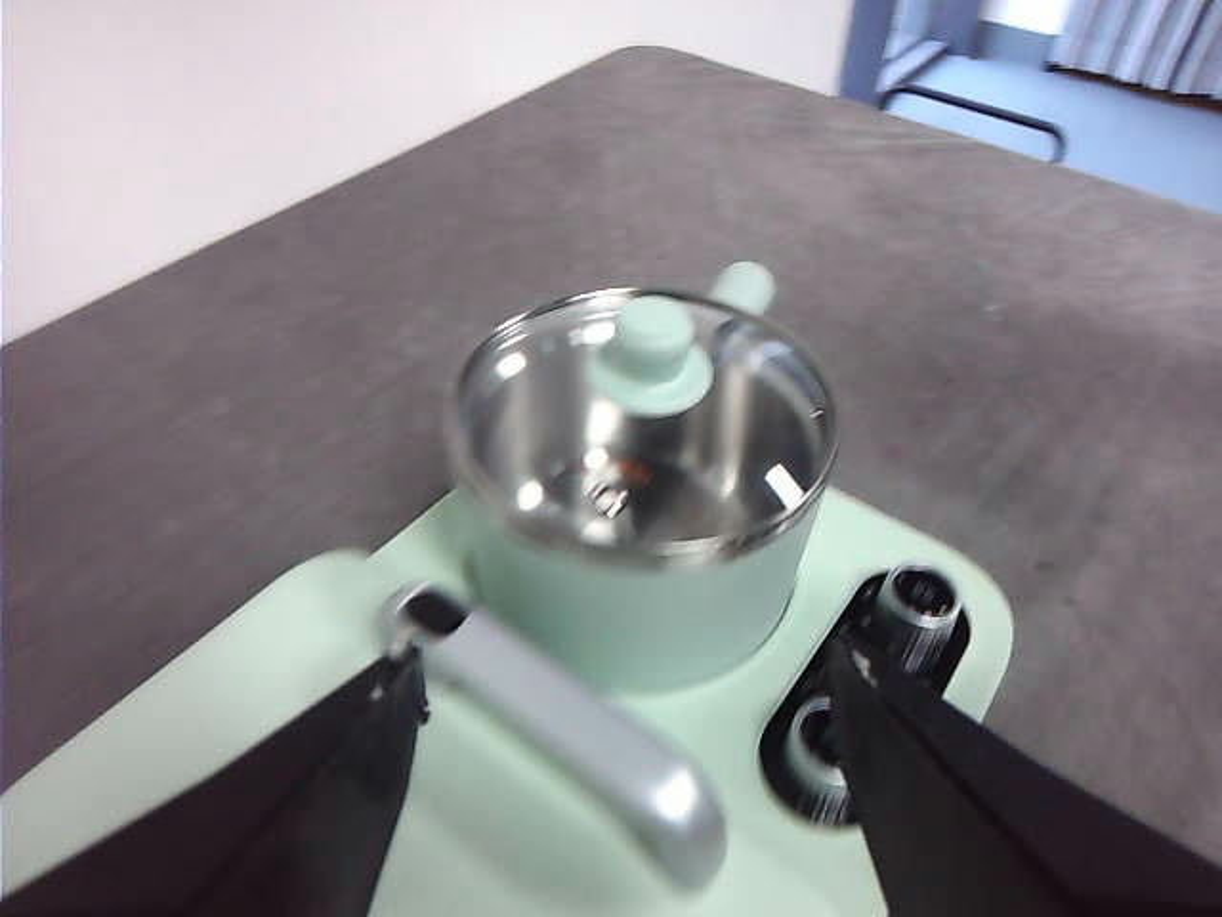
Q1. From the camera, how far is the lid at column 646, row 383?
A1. about 34.1 centimetres

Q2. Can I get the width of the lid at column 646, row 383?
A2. about 15.8 centimetres

